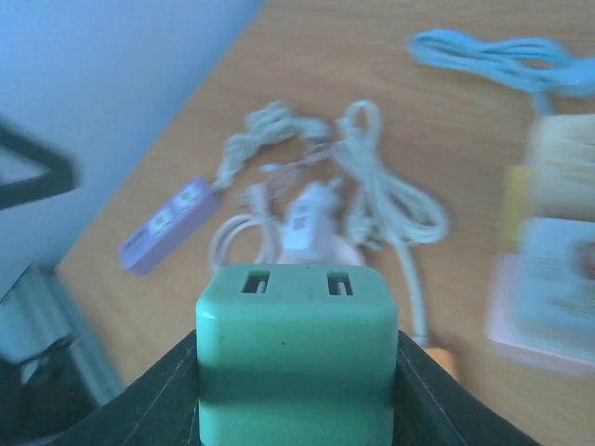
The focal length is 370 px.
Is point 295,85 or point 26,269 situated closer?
point 295,85

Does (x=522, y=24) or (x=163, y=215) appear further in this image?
(x=163, y=215)

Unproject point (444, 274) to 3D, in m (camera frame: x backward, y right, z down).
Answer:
(-0.335, 0.138, 0.050)

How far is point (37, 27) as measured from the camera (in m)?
0.52

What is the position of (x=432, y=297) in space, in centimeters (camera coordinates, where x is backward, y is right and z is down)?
(-33.1, 12.5, 7.0)

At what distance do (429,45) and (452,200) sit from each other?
0.664ft

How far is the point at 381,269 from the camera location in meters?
0.36

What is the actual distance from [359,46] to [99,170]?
494 mm

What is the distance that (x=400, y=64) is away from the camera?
0.47 meters

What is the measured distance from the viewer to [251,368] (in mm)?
72

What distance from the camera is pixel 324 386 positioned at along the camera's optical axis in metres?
0.07

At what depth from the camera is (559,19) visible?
39.1 centimetres

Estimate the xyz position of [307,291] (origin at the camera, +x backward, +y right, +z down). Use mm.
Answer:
(-76, 3, 15)

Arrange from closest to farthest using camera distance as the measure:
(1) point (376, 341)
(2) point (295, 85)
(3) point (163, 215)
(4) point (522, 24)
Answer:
(1) point (376, 341), (4) point (522, 24), (3) point (163, 215), (2) point (295, 85)

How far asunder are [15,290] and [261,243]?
0.51 m

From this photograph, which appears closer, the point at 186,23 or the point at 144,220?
the point at 144,220

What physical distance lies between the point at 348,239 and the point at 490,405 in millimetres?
179

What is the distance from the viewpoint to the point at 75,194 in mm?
652

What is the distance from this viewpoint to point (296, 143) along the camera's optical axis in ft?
1.61

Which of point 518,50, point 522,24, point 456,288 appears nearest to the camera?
point 456,288

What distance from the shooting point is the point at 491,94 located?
39.1 cm

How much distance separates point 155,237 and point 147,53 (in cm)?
35.3

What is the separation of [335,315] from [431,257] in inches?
11.92
